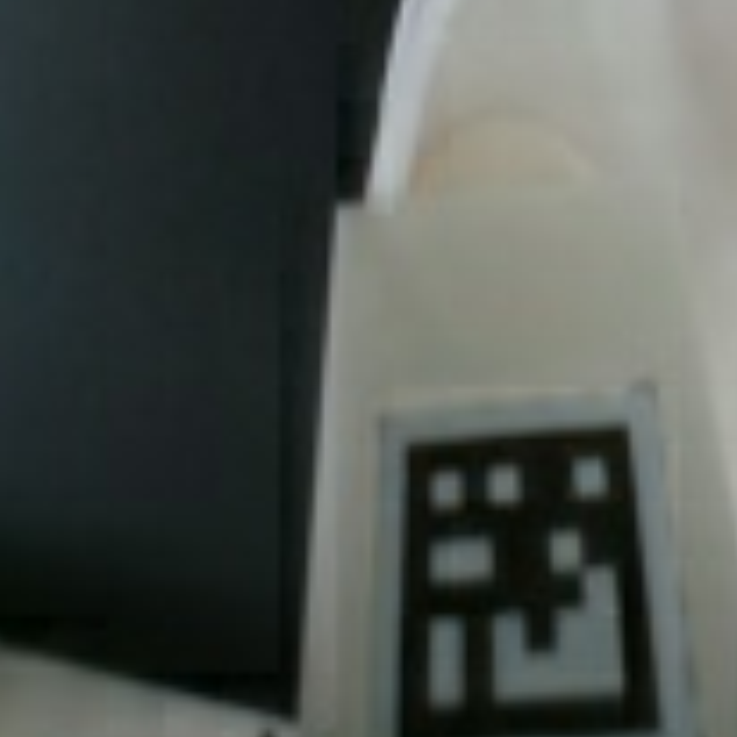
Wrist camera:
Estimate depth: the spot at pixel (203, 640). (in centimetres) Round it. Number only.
17

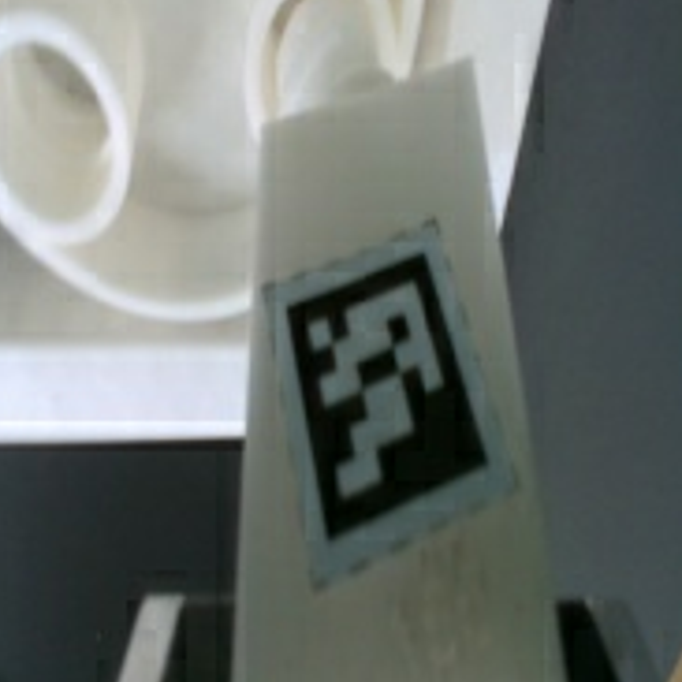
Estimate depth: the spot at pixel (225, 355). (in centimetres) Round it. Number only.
15

